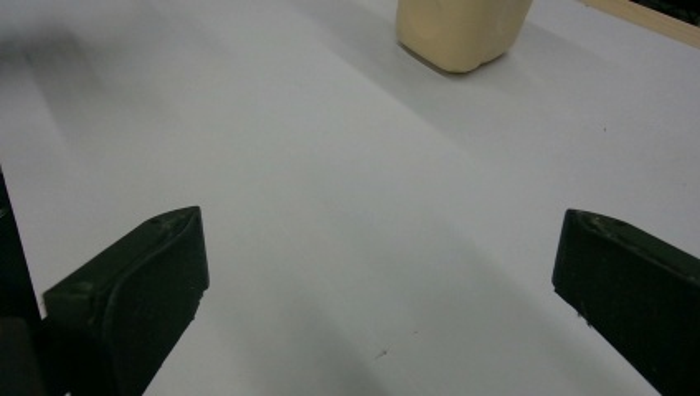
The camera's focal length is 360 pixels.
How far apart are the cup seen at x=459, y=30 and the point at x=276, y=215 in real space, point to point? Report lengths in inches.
7.1
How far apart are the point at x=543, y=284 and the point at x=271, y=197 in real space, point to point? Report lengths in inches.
6.2
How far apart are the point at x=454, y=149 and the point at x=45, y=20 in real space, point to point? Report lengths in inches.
15.5
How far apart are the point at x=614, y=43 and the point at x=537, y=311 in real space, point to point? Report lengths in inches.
10.9
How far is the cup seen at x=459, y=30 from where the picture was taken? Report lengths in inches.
9.8
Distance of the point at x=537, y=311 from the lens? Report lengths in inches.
6.9
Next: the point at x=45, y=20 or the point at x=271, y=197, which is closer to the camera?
point at x=271, y=197
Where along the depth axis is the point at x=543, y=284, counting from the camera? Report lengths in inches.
7.2
